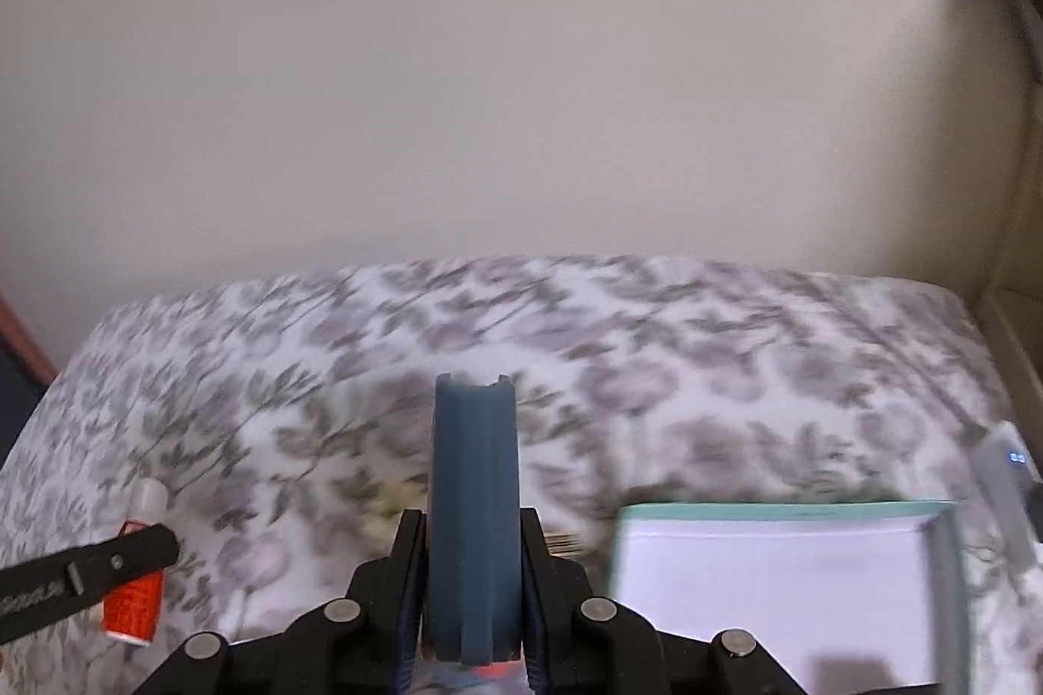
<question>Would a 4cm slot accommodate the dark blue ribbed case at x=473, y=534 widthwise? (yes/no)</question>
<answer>yes</answer>
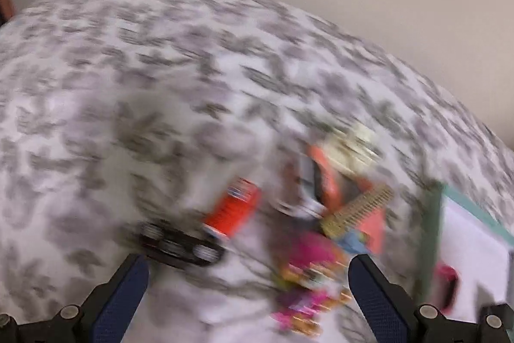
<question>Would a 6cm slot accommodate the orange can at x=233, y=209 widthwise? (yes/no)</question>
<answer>yes</answer>
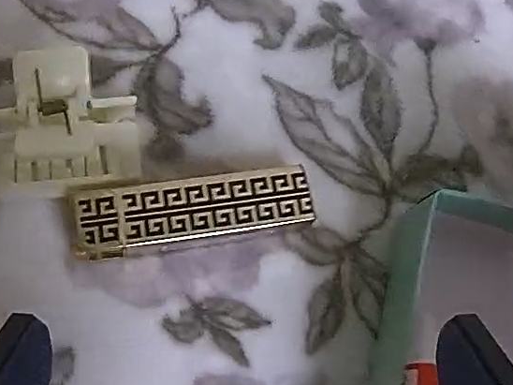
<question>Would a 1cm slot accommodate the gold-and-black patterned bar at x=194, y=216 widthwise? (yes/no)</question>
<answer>no</answer>
